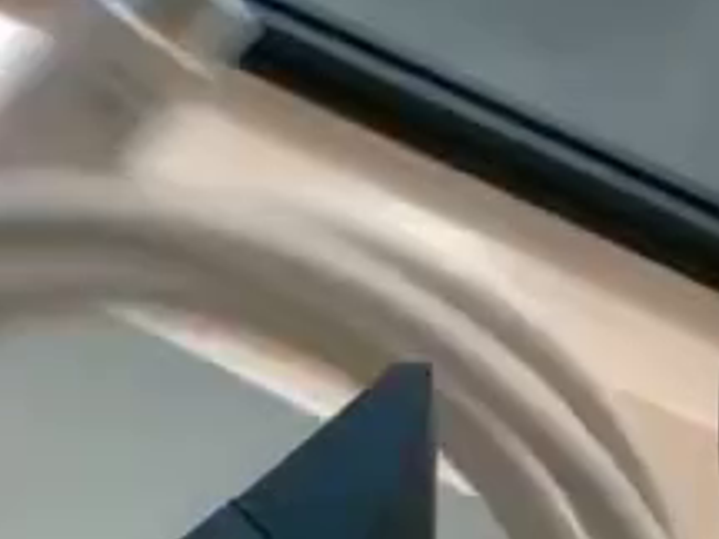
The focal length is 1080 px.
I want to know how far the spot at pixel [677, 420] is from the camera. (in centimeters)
Around 26.7 centimeters
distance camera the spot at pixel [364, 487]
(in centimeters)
Around 7.8 centimeters
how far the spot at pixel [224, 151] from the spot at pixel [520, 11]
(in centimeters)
Around 171.4 centimeters
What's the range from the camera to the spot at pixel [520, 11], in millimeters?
Around 1920 millimeters
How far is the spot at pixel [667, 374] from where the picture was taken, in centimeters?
Around 27.6 centimeters
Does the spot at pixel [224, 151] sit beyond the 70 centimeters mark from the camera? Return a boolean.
False
